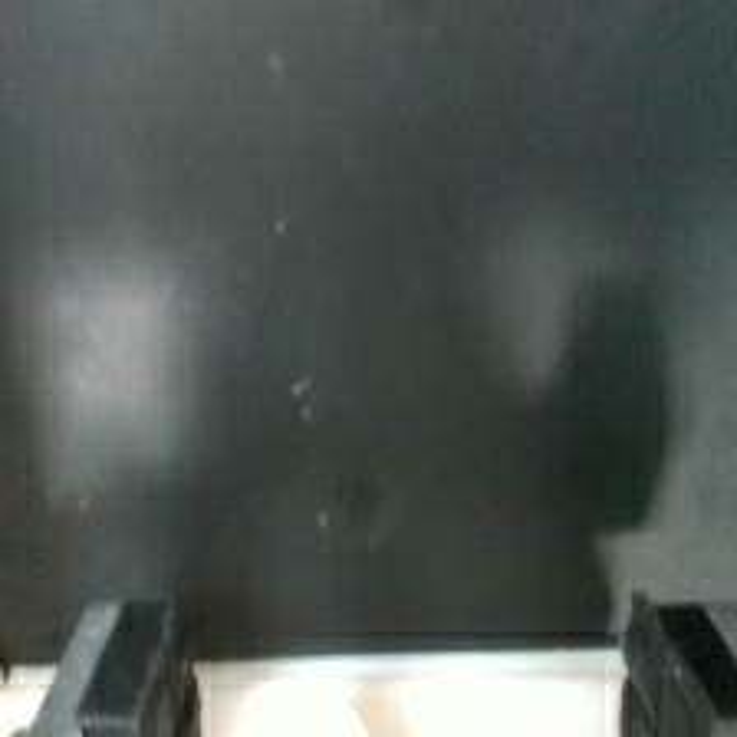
depth at the point at (123,254): 7.3 cm
depth reading for the point at (324,439): 8.4 cm
the point at (646,409) distance to camera: 8.5 cm
the point at (327,409) camera depth: 8.2 cm
